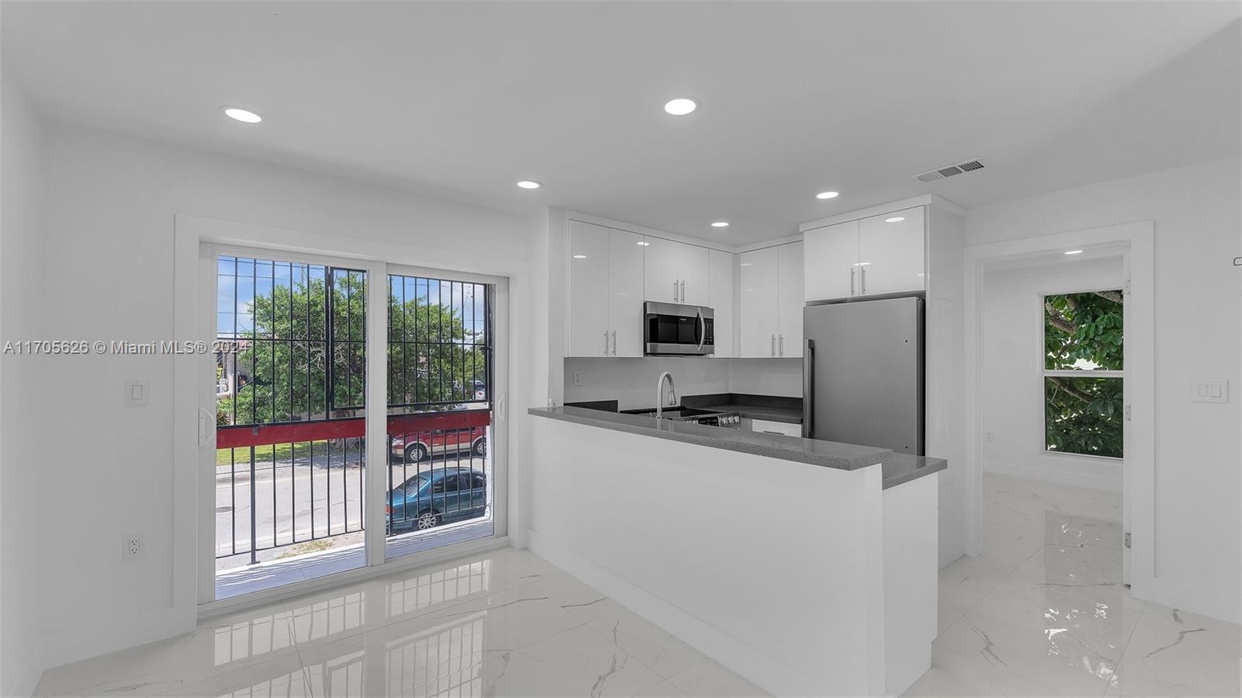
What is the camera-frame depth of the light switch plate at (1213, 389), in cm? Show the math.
Opposite edges: (1192, 391), (1228, 391)
Physical span parallel to the image plane ≈ 18.7 cm
Apparent span = 1228 - 1192 = 36 px
Focal length ≈ 540 px
Distance from the camera = focal length * physical span / apparent span = 540 * 18.7 / 36 = 280.5 cm
